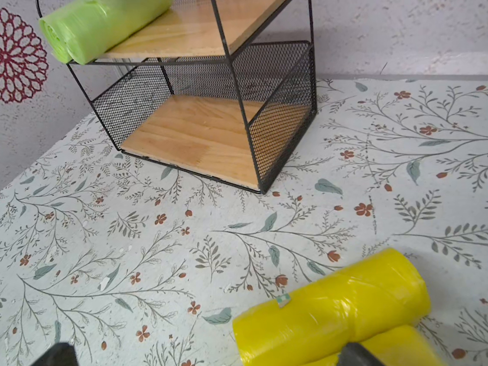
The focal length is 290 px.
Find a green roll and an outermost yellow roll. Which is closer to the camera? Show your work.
Green roll: pixel (101, 19), depth ≈ 33.3 cm
Outermost yellow roll: pixel (372, 296), depth ≈ 20.1 cm
Compare the depths: 20.1 < 33.3
Closer to the camera: outermost yellow roll
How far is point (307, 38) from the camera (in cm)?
50.9
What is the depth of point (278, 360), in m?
0.20
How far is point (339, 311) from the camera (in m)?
0.20
